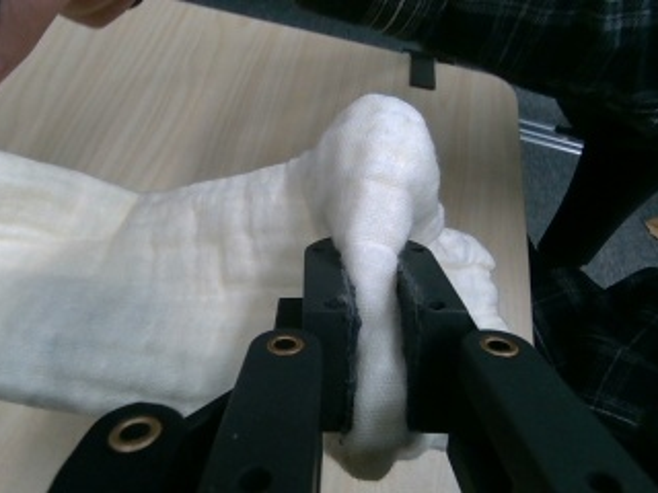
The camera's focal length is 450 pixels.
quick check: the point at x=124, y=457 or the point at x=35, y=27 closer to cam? Going with the point at x=124, y=457.
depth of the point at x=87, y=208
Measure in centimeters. Close to 15.2 centimeters.
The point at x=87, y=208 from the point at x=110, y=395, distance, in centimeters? It comes to 7.2 centimeters.
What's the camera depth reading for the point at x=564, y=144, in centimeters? Depth: 137.7 centimeters.
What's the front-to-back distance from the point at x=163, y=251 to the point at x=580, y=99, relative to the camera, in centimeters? I'd say 9.8 centimeters.
